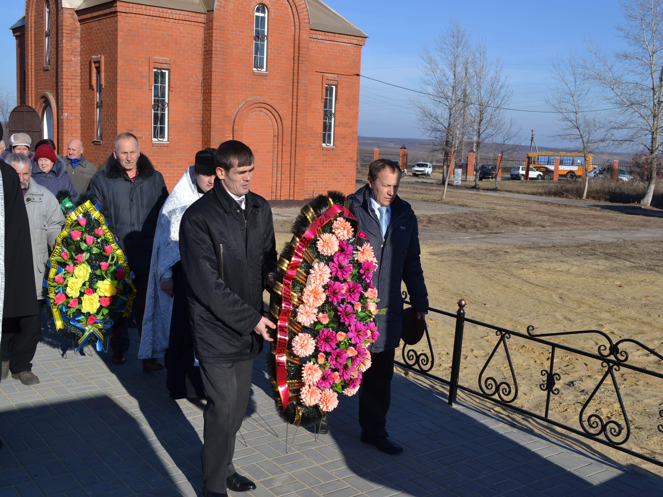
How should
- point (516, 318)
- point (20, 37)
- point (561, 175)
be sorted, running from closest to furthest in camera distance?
point (516, 318), point (20, 37), point (561, 175)

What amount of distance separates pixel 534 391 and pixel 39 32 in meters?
22.6

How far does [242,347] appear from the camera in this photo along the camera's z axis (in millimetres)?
3501

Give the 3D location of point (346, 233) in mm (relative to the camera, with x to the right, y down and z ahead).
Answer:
(97, -103, 4005)

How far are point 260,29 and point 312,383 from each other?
60.2 feet

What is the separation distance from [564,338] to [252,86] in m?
14.6

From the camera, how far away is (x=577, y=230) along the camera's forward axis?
68.3ft

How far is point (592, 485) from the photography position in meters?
4.08

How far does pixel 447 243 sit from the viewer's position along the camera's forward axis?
16.6m

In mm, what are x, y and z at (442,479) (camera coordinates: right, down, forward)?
(748, 1554, 4047)

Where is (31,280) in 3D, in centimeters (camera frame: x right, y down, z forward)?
(-218, 23, 434)

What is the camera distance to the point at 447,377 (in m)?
6.64

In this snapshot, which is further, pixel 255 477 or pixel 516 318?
pixel 516 318

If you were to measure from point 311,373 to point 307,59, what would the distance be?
735 inches

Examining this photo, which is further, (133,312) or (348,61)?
(348,61)

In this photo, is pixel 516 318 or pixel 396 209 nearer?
pixel 396 209

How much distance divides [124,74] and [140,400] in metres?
15.4

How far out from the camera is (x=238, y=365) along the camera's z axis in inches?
141

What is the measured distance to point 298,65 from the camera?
20.9m

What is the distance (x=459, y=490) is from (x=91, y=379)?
3.44 meters

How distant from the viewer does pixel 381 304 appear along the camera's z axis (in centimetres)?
439

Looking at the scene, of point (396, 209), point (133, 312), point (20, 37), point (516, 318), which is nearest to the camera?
point (396, 209)

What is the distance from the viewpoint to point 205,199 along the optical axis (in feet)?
11.4
